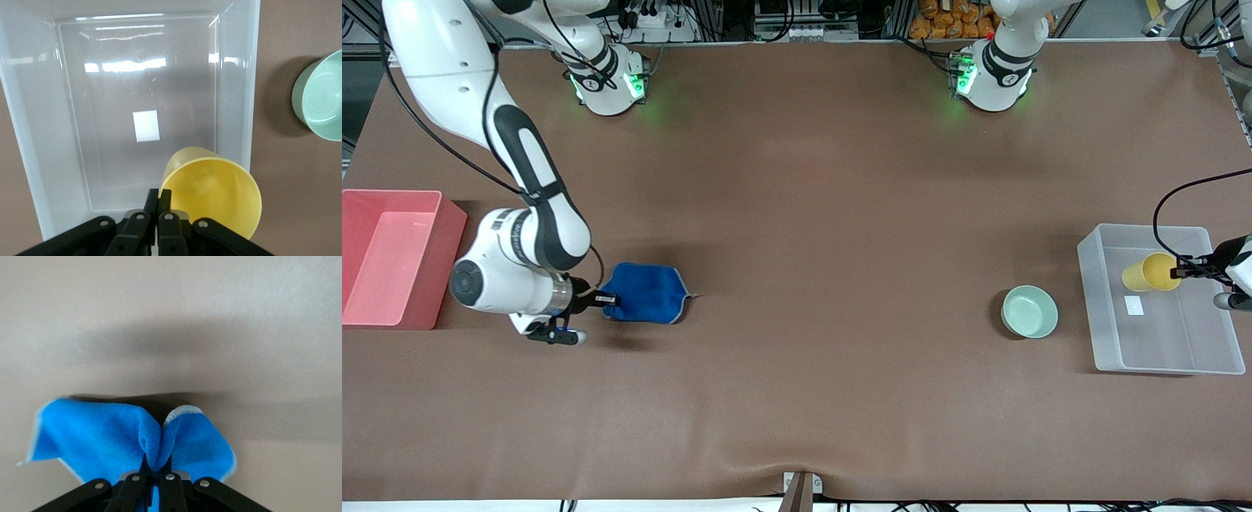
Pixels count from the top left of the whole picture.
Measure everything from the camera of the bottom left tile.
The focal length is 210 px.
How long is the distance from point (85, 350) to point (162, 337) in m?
0.077

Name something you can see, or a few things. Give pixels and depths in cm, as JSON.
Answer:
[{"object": "blue cloth", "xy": [96, 437], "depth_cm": 19.1}]

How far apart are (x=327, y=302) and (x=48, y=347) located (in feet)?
0.794

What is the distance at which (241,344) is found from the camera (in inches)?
6.47

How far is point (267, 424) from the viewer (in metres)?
0.179

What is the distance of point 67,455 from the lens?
0.711ft

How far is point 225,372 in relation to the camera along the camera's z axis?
0.571ft

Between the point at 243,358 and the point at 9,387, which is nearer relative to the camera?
the point at 243,358

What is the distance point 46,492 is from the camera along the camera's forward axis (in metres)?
0.274

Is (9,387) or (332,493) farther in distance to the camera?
(9,387)

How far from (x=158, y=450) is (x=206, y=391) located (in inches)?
2.78

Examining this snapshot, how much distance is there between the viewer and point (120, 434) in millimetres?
186

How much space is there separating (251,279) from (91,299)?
5.22 inches

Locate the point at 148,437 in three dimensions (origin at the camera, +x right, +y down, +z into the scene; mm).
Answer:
(-17, 37, 145)

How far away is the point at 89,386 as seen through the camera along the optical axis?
209 mm

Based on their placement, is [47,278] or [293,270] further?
[47,278]

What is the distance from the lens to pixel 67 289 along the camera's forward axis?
0.183m

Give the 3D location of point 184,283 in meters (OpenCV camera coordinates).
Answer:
(0.010, -0.079, 0.160)
